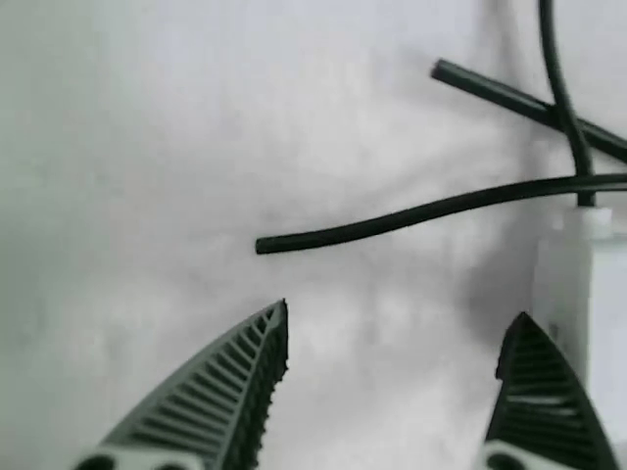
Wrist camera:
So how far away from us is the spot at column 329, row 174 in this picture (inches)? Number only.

4.8

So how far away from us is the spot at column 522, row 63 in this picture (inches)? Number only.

4.5

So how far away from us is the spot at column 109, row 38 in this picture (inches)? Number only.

4.6

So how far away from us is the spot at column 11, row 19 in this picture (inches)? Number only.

4.5

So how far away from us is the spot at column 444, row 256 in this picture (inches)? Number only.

5.0

